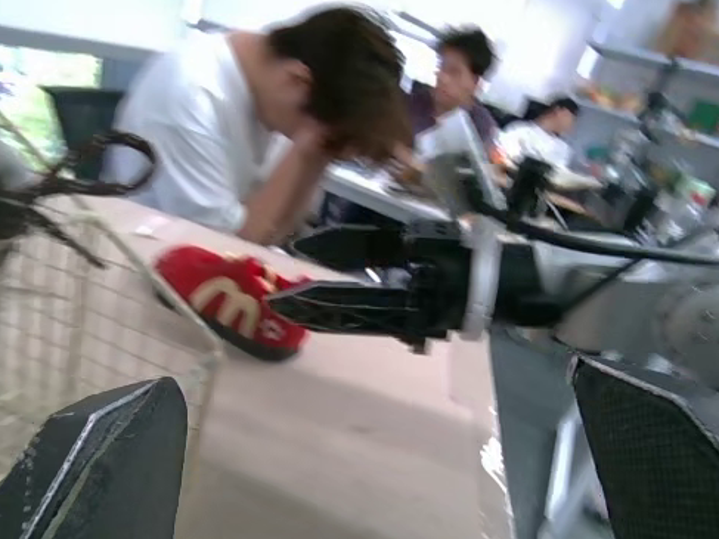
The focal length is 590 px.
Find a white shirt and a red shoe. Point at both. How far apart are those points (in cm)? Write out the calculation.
White shirt: pixel (188, 102), depth ≈ 90.9 cm
Red shoe: pixel (226, 287), depth ≈ 44.7 cm
Difference in the image plane ≈ 36.7 cm
Depth difference = 90.9 - 44.7 = 46.2 cm
Distance = sqrt(difference in the image plane^2 + depth difference^2) = sqrt(36.7^2 + 46.2^2) = 59.0 cm
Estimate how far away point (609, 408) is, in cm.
8.8
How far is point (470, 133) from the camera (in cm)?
30.5
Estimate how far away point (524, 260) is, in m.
0.309
